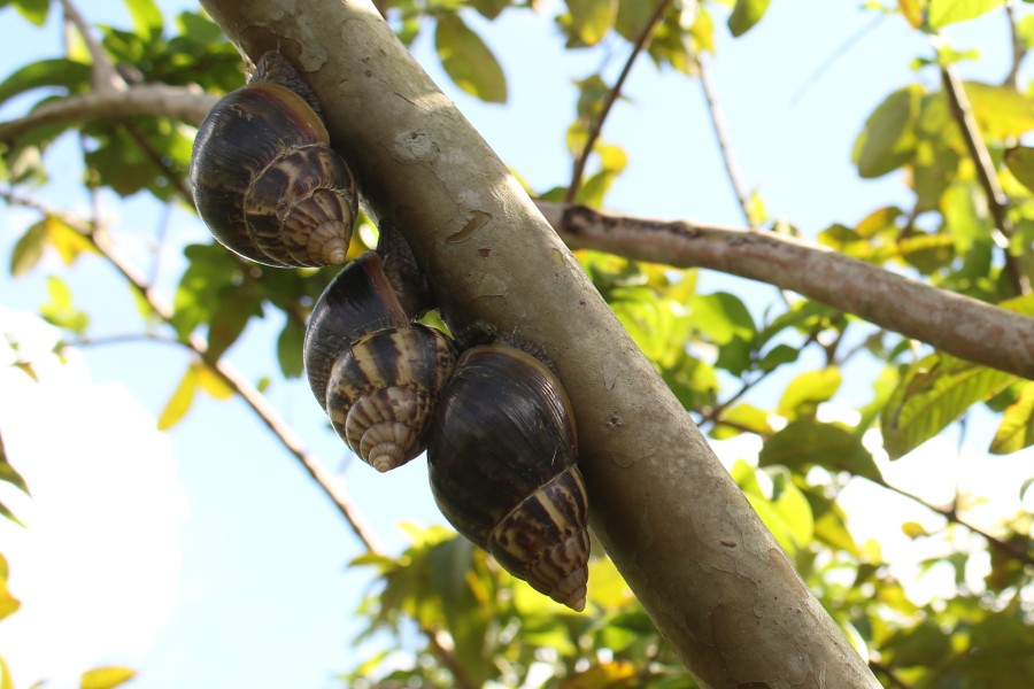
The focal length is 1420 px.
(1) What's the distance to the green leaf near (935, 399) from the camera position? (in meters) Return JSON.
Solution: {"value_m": 0.510}
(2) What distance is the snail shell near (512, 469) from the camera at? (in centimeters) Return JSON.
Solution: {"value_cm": 37.9}
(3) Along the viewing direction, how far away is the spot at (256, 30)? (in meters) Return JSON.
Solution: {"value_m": 0.410}
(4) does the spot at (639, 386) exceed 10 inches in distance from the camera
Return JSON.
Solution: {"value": true}
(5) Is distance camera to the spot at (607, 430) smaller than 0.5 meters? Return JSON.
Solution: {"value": true}
